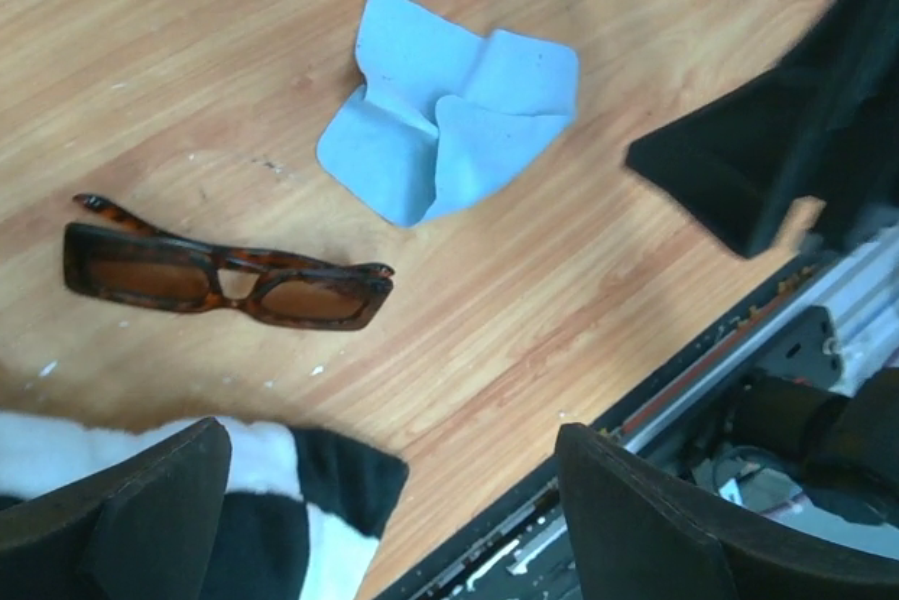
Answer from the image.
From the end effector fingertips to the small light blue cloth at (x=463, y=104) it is 23.6 cm.
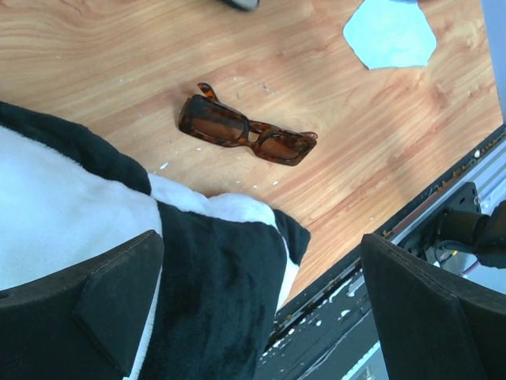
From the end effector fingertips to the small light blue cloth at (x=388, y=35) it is 41.9 cm.
